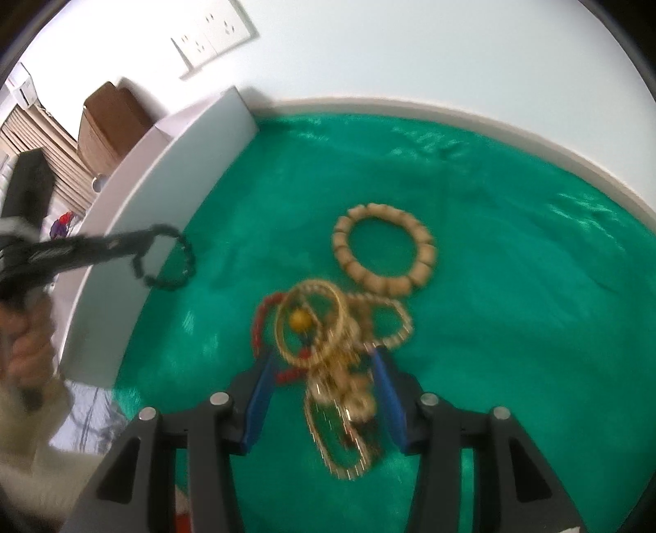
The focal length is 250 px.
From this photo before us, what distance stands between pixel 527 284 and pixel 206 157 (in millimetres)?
409

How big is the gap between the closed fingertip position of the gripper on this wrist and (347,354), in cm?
4.2

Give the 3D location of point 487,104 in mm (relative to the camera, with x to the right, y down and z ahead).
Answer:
(166, -181, 164)

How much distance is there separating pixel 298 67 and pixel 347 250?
0.846ft

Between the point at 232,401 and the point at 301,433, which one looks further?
the point at 301,433

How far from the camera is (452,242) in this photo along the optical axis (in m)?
0.189

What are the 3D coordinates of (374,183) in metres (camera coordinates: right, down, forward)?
(0.052, -0.102, 0.239)

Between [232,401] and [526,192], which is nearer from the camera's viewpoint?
[232,401]

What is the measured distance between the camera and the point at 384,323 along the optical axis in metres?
0.180

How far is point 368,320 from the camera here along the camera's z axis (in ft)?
0.598

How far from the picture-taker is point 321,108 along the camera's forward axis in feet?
0.902

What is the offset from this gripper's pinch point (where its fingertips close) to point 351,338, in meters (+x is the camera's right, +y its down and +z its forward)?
(0.018, 0.002, 0.039)

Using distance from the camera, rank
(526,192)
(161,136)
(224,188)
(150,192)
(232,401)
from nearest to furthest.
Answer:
1. (232,401)
2. (526,192)
3. (150,192)
4. (224,188)
5. (161,136)

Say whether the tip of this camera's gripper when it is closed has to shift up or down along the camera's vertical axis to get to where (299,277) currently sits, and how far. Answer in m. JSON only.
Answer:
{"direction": "up", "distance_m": 0.041}

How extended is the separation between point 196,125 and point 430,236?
1.075 ft

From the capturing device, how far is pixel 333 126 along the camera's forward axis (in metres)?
0.273

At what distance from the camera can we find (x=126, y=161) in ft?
1.273

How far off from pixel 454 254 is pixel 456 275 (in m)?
0.019

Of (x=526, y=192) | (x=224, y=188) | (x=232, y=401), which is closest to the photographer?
(x=232, y=401)

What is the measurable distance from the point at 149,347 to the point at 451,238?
346mm

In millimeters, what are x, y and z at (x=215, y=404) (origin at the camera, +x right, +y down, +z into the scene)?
(-36, 40, 70)

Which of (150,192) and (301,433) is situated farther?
(150,192)

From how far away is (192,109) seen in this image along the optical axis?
337 millimetres

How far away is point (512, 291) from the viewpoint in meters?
0.157

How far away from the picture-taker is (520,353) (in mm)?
137

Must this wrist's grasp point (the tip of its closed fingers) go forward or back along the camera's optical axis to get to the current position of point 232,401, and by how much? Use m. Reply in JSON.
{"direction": "back", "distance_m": 0.056}

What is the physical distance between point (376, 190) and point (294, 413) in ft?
0.702
